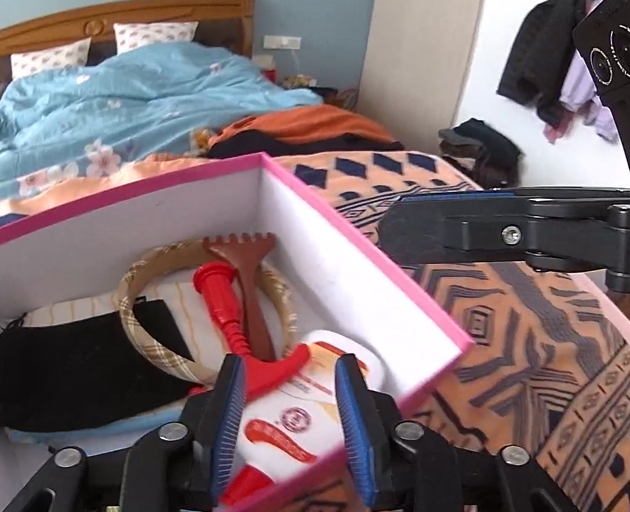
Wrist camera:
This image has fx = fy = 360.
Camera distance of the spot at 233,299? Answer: 0.271 m.
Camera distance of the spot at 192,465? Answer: 0.064 m.
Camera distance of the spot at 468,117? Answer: 1.661 m.
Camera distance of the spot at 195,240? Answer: 0.316 m.
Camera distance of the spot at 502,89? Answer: 1.330 m.
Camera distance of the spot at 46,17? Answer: 1.126 m.
